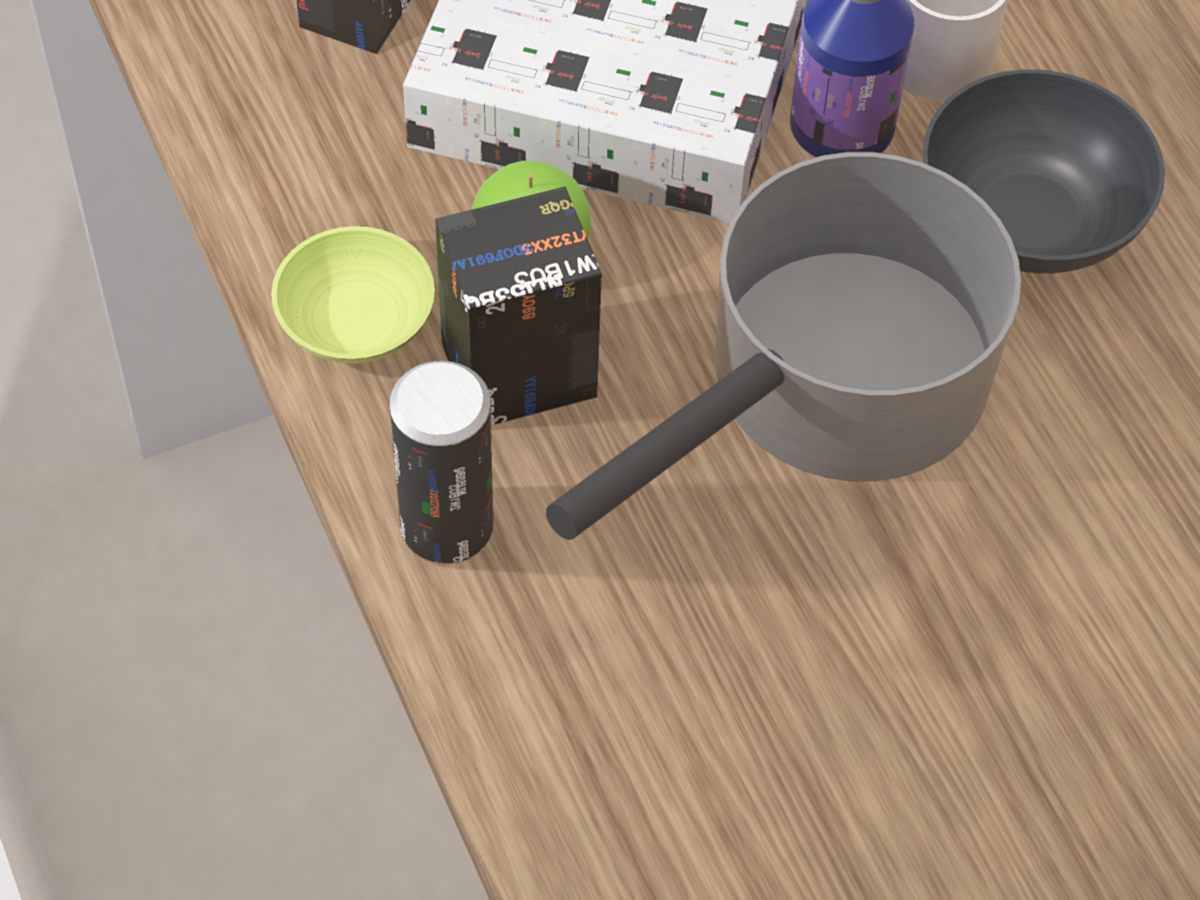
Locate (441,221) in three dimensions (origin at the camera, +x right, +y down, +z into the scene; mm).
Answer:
(-88, -127, 1432)

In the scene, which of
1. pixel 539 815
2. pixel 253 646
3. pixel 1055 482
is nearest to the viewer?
pixel 539 815

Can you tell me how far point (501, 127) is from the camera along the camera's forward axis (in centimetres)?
157.5

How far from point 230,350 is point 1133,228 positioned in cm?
113.4

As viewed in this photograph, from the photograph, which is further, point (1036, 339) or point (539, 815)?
point (1036, 339)

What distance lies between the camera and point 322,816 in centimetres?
235.2

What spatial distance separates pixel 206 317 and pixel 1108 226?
1.070m

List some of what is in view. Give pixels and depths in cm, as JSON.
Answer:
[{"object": "pot", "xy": [844, 315], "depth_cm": 155.2}]

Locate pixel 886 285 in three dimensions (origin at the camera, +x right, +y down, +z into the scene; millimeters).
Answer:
(174, -100, 1564)

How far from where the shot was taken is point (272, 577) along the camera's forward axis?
2.484 m

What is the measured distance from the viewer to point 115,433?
2.568 m

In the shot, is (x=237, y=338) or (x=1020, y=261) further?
(x=237, y=338)

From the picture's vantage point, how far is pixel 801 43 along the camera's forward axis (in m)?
1.566

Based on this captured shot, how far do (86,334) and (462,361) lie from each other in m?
1.240

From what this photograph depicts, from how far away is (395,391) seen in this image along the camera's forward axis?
1.362 metres

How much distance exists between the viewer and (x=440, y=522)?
141.5 cm

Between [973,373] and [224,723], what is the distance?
1.157 meters

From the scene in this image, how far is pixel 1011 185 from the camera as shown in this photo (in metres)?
1.607
